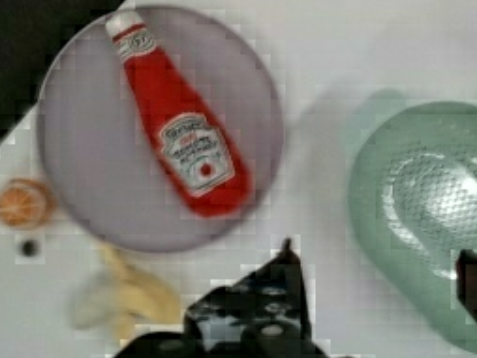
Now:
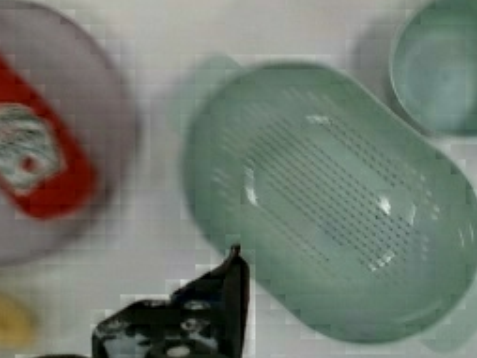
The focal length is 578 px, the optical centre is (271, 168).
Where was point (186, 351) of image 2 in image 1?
on the gripper
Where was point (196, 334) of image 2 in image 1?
on the gripper
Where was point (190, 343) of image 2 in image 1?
on the gripper
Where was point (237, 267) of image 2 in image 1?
on the gripper
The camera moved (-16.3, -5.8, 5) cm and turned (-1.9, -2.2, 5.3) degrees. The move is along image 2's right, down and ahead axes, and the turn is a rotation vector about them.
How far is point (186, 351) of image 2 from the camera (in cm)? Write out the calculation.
Same point in image 1: it moves with the camera, so can't triangulate
Depth by eye ≈ 10.1 cm
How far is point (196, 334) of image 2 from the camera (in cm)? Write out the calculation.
Same point in image 1: it moves with the camera, so can't triangulate
Depth by eye ≈ 10.9 cm
